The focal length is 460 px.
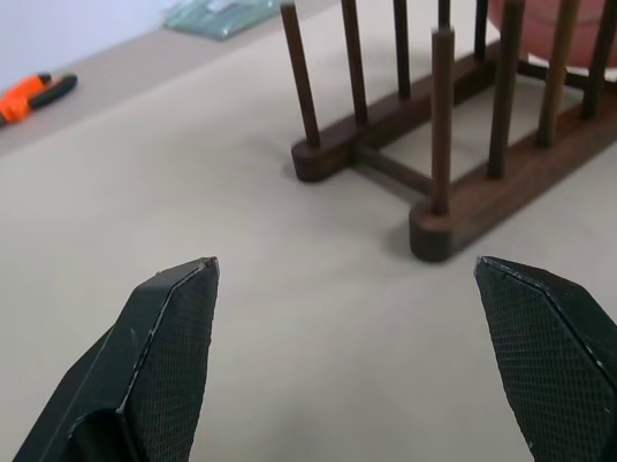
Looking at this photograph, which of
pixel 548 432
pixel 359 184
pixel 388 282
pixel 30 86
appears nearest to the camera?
pixel 548 432

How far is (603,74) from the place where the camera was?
0.767ft

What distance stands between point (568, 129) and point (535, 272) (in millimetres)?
185

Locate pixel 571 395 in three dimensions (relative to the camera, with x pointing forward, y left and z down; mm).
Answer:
(69, -40, 25)

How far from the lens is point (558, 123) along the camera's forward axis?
242mm

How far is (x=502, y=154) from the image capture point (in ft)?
0.67

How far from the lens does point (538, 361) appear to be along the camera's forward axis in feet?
0.26

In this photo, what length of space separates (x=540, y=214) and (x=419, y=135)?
0.10 m

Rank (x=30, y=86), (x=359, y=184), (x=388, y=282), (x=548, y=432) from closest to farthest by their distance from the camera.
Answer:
(x=548, y=432), (x=388, y=282), (x=359, y=184), (x=30, y=86)

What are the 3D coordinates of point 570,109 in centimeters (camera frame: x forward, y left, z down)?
(25.1, -14.3, -6.7)

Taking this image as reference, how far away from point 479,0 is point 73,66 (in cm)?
47.3

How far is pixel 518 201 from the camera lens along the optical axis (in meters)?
0.21

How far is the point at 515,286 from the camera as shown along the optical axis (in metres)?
0.09

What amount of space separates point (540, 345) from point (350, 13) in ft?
0.72

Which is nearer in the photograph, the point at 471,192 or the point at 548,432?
the point at 548,432

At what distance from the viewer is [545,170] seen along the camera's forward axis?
0.21 metres

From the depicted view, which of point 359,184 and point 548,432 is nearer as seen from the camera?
point 548,432

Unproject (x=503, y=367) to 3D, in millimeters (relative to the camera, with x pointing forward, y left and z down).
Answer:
(93, -40, 28)

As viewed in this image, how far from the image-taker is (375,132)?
10.84 inches

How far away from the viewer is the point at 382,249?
0.21 m

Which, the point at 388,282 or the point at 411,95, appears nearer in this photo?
the point at 388,282

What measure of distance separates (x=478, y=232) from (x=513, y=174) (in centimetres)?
3.6

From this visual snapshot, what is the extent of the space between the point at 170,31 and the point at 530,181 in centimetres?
53.5
